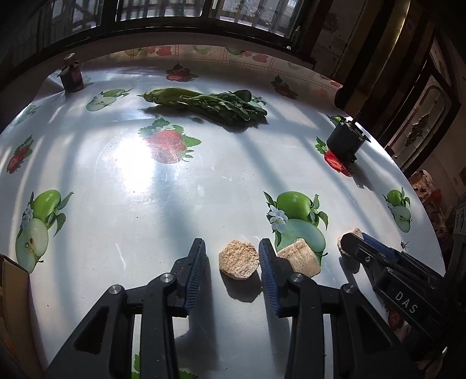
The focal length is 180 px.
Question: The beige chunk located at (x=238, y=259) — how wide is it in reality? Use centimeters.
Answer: 2.6

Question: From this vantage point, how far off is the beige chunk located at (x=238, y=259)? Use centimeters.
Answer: 11.4

